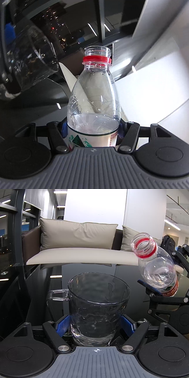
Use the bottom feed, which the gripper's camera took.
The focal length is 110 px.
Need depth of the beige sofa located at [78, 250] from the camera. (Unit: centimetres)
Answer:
98.8 centimetres
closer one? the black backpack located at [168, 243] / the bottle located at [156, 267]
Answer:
The bottle
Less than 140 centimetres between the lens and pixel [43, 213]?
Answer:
No
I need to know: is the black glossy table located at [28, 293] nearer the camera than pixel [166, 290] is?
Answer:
No
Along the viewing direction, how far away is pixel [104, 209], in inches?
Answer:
50.0 inches
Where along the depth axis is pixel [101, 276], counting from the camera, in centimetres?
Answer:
14.2 centimetres
